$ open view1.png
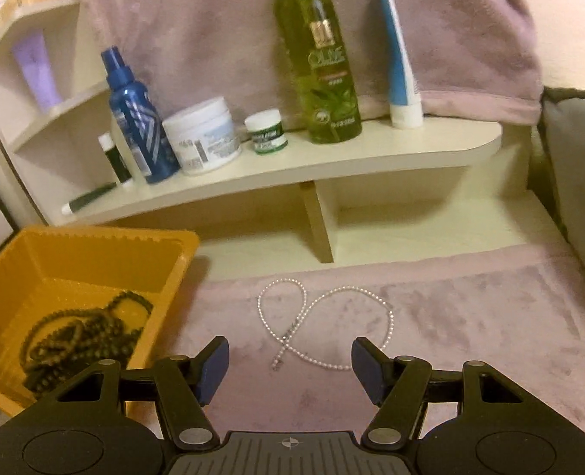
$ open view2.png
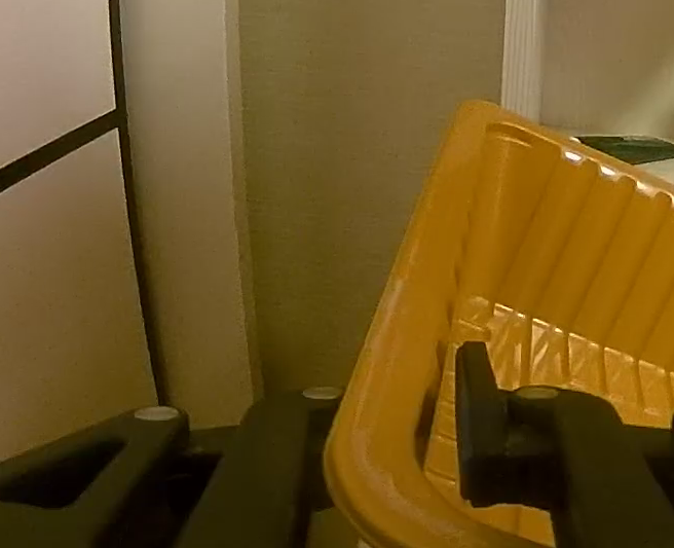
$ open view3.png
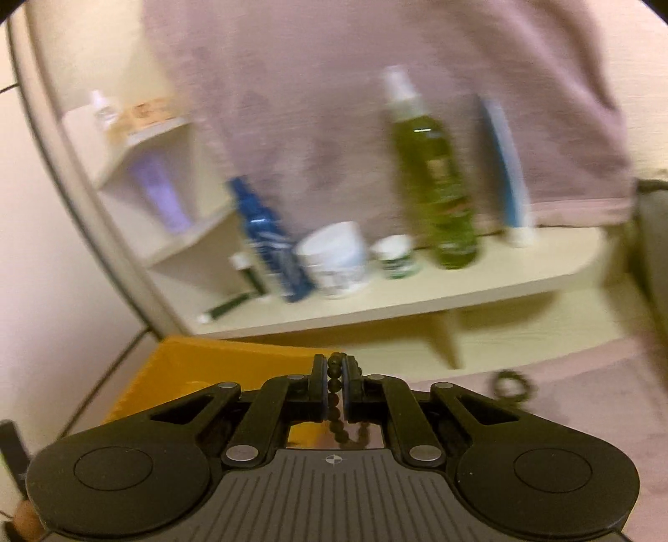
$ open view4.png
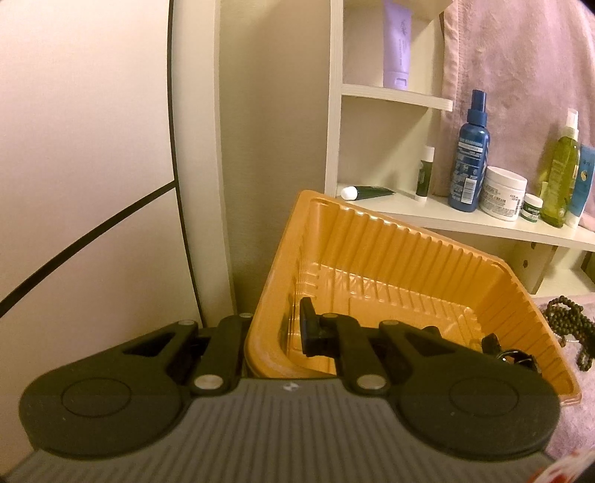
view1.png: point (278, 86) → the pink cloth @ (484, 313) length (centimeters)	25.7
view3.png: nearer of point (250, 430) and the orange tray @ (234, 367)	point (250, 430)
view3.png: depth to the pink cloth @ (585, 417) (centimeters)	17.6
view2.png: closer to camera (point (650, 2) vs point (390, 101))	point (650, 2)
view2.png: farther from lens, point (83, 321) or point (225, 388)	point (225, 388)
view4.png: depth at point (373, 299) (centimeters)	26.9
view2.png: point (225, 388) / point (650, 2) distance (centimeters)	33.8
